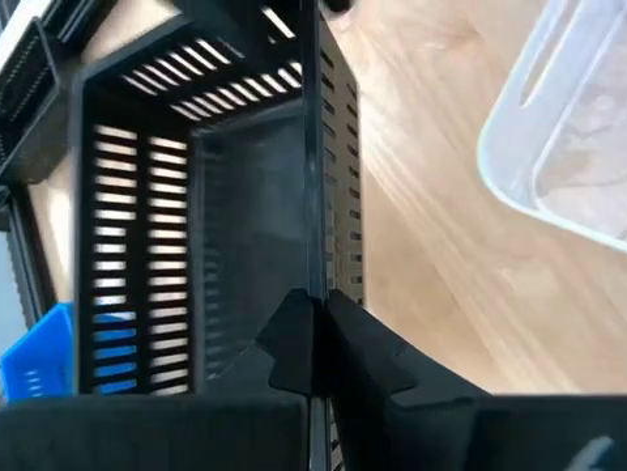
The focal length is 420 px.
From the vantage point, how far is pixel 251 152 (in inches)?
7.00

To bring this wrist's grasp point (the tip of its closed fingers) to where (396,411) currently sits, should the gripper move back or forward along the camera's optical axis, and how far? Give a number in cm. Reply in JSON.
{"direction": "back", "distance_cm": 5.4}

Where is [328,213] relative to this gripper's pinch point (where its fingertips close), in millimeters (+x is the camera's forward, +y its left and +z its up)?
(-2, -2, 26)

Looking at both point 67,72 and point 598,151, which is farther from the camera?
point 67,72

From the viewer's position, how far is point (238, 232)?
17.8 centimetres

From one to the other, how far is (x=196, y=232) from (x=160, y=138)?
0.044m

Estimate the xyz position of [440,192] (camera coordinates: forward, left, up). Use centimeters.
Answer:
(24.5, -7.1, 2.4)

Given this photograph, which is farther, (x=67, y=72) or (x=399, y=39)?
(x=67, y=72)

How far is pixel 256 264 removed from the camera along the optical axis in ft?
0.564

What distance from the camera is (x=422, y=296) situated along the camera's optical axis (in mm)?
243

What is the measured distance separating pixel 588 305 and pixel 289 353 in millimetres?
190

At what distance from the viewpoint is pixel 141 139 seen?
0.175 metres

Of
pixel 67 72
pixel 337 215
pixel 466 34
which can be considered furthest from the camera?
pixel 67 72

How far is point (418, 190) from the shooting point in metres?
0.251

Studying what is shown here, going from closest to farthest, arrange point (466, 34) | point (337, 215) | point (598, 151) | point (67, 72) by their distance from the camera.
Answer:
point (337, 215) → point (598, 151) → point (466, 34) → point (67, 72)

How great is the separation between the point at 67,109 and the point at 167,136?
275 mm

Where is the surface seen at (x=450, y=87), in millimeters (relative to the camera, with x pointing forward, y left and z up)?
(248, -77, 85)

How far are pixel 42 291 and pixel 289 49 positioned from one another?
417 millimetres

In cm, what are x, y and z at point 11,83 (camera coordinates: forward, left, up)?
(43.8, 33.2, 16.8)

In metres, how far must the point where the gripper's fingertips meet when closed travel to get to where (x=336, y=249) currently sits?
0.017

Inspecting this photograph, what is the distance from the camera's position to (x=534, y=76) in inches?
8.94

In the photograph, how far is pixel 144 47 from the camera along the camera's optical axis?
5.62 inches

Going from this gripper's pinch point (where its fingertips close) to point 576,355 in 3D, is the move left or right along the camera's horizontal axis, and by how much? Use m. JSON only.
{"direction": "right", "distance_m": 0.121}

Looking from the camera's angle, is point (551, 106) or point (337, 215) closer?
point (337, 215)

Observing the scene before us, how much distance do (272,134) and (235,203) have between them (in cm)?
3.3

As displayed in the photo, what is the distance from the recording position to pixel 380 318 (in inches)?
9.98

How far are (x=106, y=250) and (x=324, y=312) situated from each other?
0.359ft
